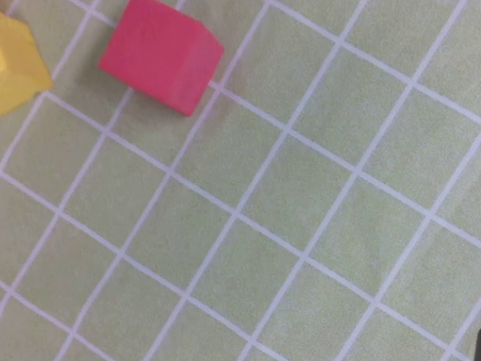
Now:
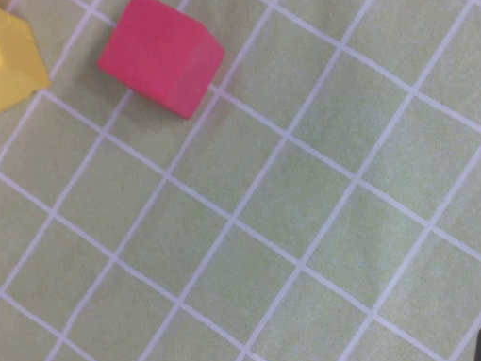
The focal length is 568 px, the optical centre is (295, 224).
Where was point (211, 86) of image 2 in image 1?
[211, 83]
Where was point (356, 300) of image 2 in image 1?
[360, 289]
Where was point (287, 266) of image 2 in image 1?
[290, 257]
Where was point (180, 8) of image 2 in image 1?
[178, 6]
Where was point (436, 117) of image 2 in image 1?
[433, 108]
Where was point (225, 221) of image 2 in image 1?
[229, 215]
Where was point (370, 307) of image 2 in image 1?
[373, 296]
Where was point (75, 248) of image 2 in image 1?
[83, 245]
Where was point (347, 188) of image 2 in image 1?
[348, 180]
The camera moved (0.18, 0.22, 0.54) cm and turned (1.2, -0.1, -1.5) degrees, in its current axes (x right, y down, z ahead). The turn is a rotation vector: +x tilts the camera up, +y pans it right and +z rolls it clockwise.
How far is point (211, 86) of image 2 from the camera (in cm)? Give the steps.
Match in image 1: (211, 83)
Lens distortion: small
Without the rotation = (211, 83) rotated by (-1.2, 0.1, 1.5) degrees = (216, 93)
Shift in y = 93 - 86 = 7 px, too small to triangulate
Depth ≈ 27.3 cm
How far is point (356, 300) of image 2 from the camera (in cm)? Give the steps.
Match in image 1: (360, 289)
Lens distortion: small
Without the rotation = (360, 289) rotated by (-1.2, 0.1, 1.5) degrees = (359, 303)
Shift in x = 359 - 356 = 3 px, too small to triangulate
Depth ≈ 25.8 cm
